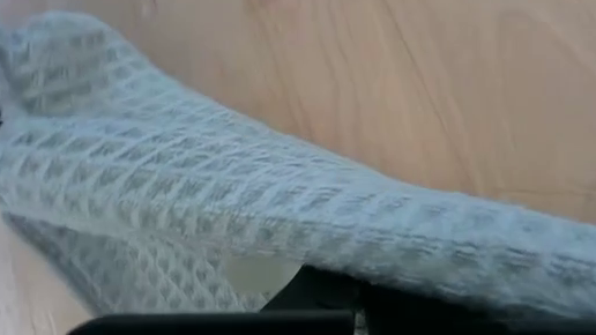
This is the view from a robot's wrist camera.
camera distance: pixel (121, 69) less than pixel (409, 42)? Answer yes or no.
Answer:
no
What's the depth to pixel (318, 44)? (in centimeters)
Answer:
10.7
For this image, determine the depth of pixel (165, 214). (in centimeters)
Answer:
10.2
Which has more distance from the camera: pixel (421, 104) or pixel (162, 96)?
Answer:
pixel (162, 96)
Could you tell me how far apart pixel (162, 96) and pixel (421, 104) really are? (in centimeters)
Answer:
8.2
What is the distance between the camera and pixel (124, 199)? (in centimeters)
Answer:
10.9
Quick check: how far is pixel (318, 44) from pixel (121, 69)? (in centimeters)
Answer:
7.1
